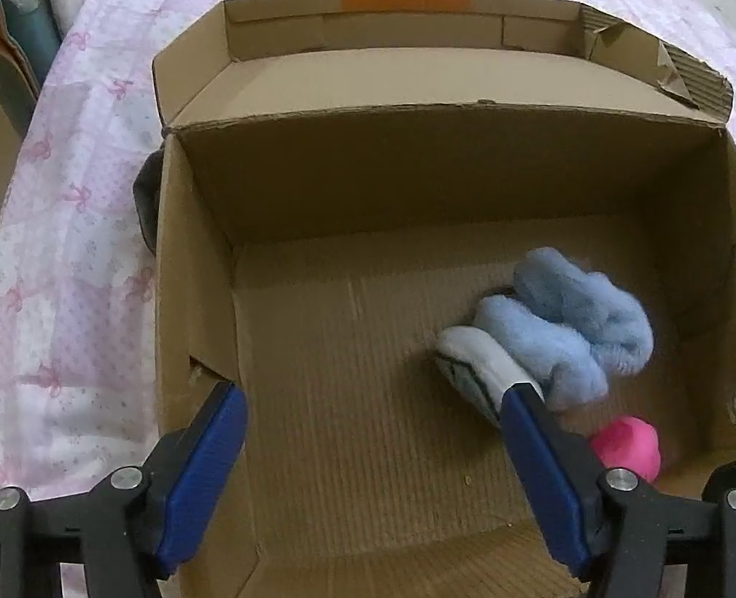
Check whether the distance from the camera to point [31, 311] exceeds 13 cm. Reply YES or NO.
YES

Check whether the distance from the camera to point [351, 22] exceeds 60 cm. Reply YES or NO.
NO

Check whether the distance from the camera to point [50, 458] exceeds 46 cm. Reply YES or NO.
NO

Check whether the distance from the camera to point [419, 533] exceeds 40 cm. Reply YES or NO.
NO

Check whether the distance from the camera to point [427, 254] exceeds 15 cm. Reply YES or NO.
YES

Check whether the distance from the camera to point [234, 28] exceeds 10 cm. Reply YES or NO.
YES

